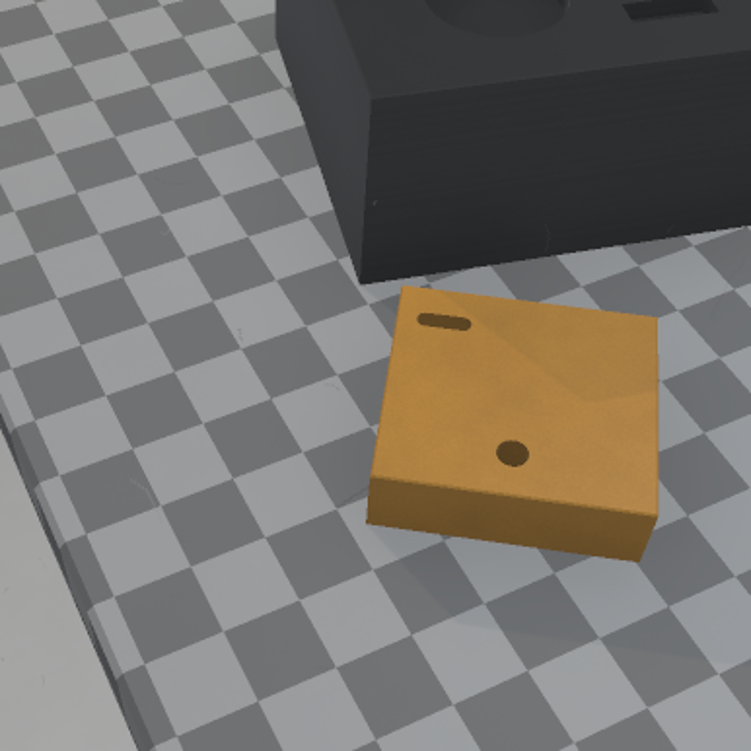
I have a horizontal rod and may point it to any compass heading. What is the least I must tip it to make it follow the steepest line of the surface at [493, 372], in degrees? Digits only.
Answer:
0
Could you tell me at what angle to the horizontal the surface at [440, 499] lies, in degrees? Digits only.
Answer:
90
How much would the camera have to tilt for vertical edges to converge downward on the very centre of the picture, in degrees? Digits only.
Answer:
41
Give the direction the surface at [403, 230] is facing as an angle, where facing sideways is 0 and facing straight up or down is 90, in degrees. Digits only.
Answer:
0
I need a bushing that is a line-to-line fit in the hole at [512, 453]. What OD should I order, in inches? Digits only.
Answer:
0.3
